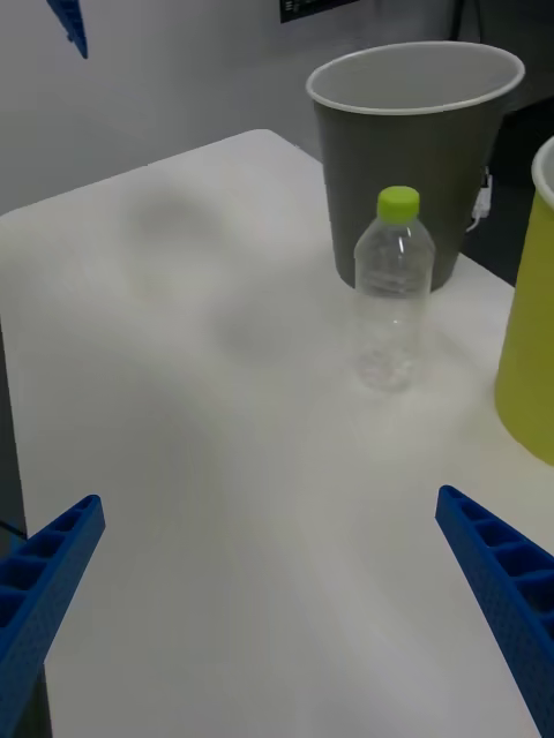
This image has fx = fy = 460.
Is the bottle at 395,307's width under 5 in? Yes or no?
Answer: Yes
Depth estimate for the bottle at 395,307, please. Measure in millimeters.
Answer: That's 389 mm.
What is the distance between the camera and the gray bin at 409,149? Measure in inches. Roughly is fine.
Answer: It's roughly 16 in from the lens.
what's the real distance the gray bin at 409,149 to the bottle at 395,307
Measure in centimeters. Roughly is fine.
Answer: ~15 cm
